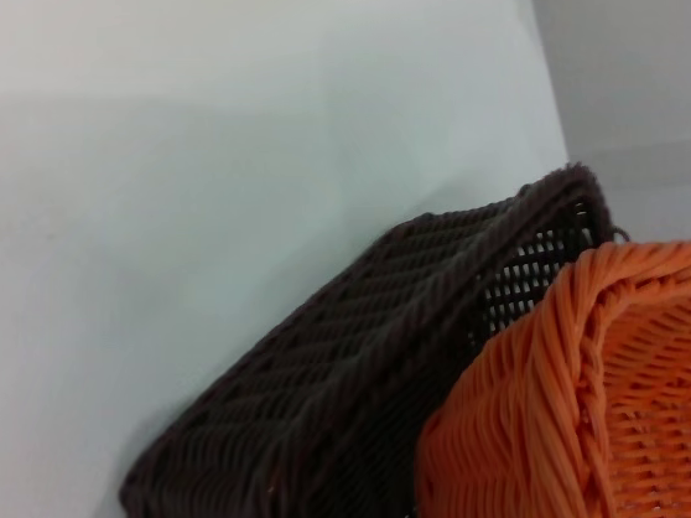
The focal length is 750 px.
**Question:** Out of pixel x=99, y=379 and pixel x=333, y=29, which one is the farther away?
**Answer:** pixel x=333, y=29

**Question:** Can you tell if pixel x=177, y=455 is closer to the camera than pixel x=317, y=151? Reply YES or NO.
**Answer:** YES

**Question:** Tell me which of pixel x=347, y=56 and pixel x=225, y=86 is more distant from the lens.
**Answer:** pixel x=347, y=56

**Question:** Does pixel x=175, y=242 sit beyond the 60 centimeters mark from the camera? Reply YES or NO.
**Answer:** NO

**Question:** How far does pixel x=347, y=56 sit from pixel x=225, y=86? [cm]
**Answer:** 8.7

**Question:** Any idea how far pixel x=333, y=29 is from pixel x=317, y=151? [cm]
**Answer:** 6.3

